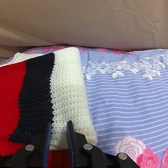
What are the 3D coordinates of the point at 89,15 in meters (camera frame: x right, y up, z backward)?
(0.019, 0.150, -0.218)

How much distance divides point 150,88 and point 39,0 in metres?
0.269

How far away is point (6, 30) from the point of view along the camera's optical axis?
0.730ft

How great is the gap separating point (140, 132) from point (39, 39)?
0.294 metres

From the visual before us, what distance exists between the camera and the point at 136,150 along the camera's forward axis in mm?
110

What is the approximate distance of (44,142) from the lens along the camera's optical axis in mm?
76

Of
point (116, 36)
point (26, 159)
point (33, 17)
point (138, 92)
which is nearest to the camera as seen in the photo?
point (26, 159)

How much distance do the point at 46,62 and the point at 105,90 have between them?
0.343 feet

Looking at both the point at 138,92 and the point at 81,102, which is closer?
the point at 81,102

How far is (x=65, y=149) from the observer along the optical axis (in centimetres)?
10.5

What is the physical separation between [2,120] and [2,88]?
6.4cm

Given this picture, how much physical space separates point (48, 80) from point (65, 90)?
36 millimetres

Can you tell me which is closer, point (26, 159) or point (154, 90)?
point (26, 159)

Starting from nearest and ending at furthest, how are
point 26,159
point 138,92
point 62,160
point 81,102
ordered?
point 26,159
point 62,160
point 81,102
point 138,92

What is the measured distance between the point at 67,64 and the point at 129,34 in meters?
0.188

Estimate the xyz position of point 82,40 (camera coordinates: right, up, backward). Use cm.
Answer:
(0.1, 10.8, -27.1)

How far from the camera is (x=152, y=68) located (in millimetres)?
202

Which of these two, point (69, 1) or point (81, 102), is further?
point (69, 1)

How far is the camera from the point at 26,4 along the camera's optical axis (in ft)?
0.588

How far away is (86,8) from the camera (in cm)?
20.4

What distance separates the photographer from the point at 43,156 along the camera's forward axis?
63mm

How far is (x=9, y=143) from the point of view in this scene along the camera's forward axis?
0.100 m

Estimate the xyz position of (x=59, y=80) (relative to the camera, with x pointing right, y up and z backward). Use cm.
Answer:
(-3.3, 0.5, -14.9)
